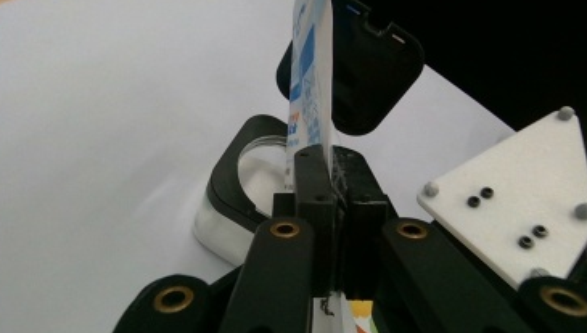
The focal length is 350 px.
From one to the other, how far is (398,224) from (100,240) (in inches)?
8.60

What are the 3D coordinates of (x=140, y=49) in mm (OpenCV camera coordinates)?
(-143, -110, 325)

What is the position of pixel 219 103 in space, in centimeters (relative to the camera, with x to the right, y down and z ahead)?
(-6.9, -5.8, 32.6)

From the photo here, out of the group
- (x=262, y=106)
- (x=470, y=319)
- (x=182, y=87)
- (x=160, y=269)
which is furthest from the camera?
(x=262, y=106)

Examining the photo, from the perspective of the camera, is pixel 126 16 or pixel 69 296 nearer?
pixel 69 296

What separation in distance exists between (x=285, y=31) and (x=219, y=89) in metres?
0.135

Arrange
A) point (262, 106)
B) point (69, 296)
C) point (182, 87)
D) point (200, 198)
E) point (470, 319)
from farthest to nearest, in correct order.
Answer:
point (262, 106)
point (182, 87)
point (200, 198)
point (69, 296)
point (470, 319)

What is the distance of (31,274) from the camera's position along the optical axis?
0.207 m

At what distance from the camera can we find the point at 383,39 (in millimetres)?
193

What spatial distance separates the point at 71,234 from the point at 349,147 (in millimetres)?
251

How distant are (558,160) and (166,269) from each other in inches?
8.90

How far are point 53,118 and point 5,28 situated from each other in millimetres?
98

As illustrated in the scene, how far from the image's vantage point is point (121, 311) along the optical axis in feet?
0.702

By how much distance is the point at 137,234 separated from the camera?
0.241 meters

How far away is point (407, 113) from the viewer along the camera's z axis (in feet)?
1.392

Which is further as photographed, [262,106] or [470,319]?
[262,106]

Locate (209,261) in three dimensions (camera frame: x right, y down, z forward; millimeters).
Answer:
(-60, 68, 249)

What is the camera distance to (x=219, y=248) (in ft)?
0.799

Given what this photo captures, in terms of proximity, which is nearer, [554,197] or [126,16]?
[554,197]

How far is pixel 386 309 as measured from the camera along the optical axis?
0.076 metres

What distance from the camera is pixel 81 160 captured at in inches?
9.93

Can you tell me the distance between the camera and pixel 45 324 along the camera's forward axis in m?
0.197

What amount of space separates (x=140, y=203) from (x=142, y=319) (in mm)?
217
